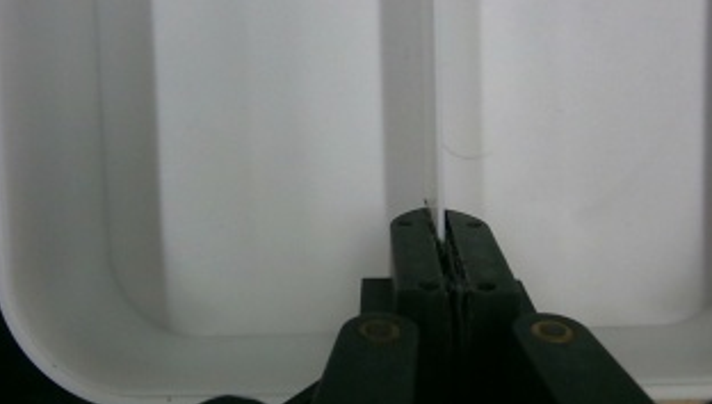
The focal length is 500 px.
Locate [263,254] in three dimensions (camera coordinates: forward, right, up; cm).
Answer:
(19.7, -3.6, -2.1)

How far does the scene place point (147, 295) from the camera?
198 mm

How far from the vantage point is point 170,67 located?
197mm

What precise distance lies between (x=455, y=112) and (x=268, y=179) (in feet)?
0.253

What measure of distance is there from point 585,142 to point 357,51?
9.6cm

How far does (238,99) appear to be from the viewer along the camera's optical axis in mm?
196

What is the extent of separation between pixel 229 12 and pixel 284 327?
123 mm

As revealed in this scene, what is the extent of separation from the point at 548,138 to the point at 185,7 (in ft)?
0.487

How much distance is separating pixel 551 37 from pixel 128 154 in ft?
0.554

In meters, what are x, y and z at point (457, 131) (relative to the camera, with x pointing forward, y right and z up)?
(0.191, 0.040, 0.027)

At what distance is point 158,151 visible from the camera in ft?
0.649

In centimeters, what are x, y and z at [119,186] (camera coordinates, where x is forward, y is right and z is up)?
(19.8, -9.0, 0.6)

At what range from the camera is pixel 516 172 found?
0.191 metres

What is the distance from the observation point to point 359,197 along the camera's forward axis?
19.4cm

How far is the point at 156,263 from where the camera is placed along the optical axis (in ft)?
0.651

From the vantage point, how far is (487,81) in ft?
0.625

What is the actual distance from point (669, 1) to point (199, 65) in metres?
0.183

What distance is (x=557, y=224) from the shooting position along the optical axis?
190 millimetres
